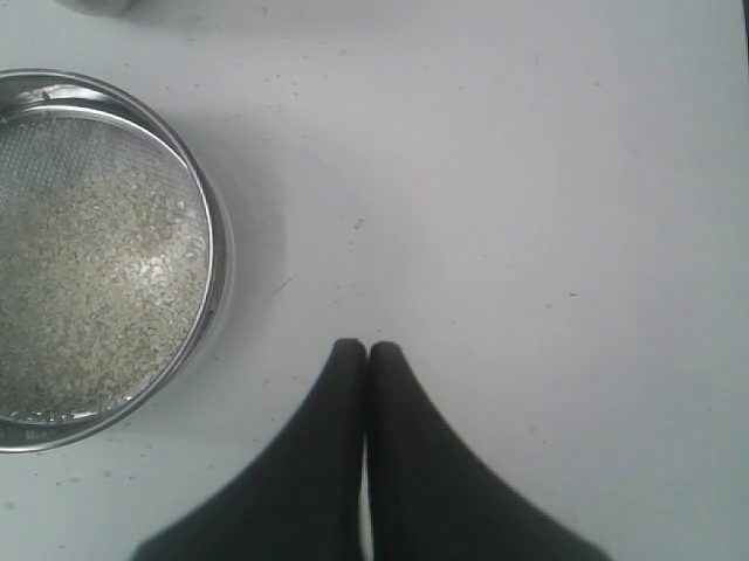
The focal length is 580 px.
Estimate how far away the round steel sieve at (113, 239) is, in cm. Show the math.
True size ≈ 19.9 cm
Edges: (113, 87), (113, 423)
Size in the image = 423 - 87 = 336 px
Distance from the camera = focal length × true size / size in the image = 580 × 19.9 / 336 = 34.4 cm
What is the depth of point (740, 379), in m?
0.364
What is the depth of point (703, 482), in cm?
35.5
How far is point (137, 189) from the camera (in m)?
0.386
